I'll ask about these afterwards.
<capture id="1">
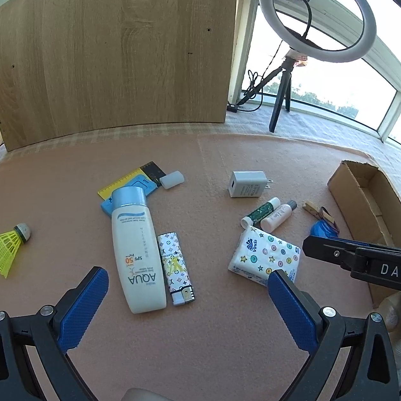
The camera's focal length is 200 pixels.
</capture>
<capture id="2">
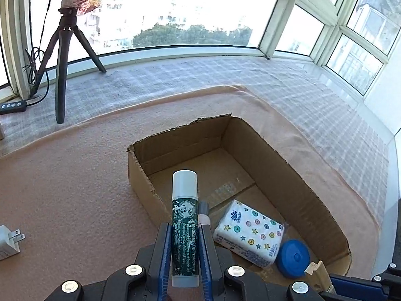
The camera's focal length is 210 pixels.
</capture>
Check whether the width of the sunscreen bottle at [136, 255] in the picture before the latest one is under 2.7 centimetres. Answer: No
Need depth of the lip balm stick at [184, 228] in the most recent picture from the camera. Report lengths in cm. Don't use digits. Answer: Eleven centimetres
